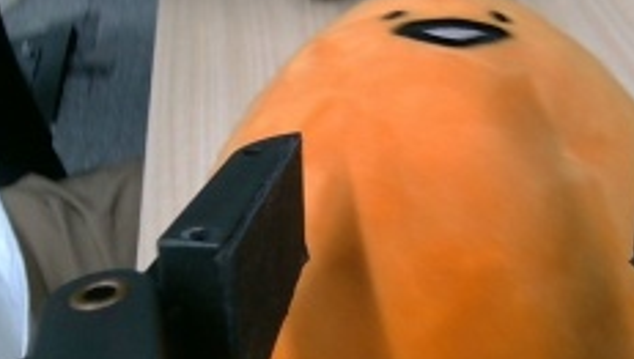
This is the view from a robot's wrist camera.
toy visible?
yep
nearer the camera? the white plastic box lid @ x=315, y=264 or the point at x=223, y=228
not in frame
